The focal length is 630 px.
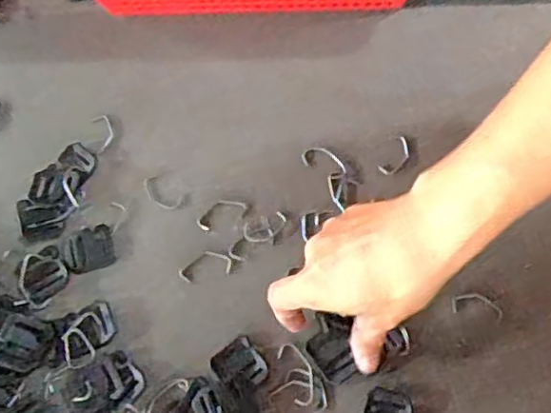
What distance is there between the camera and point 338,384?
40.3 centimetres

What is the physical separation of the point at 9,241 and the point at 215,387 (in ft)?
0.617

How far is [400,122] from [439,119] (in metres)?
0.029

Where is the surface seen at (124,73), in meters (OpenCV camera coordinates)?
(-0.123, -0.108, 0.513)

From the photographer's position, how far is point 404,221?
322mm

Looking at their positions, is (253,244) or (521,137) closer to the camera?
(521,137)

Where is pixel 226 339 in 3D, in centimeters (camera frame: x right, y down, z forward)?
(-3.2, 8.9, 42.2)

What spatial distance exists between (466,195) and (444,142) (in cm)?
16.3

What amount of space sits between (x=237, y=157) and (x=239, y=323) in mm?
123

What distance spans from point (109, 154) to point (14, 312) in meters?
0.132

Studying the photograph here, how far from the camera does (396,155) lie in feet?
1.493

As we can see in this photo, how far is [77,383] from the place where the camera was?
41.5 centimetres

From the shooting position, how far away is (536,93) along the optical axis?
284 mm

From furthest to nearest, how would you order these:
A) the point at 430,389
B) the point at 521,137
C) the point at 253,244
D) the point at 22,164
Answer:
the point at 22,164 → the point at 253,244 → the point at 430,389 → the point at 521,137

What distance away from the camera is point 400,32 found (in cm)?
50.3

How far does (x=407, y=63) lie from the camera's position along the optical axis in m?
0.491

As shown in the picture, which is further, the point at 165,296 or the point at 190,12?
the point at 190,12

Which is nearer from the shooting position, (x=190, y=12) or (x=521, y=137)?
(x=521, y=137)

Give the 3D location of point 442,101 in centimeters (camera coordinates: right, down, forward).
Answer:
(12.6, -7.9, 46.9)

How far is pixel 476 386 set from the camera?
401mm

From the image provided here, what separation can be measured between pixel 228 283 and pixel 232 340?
0.040 m

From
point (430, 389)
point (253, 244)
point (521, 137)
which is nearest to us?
point (521, 137)

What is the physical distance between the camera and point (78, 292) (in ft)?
1.445
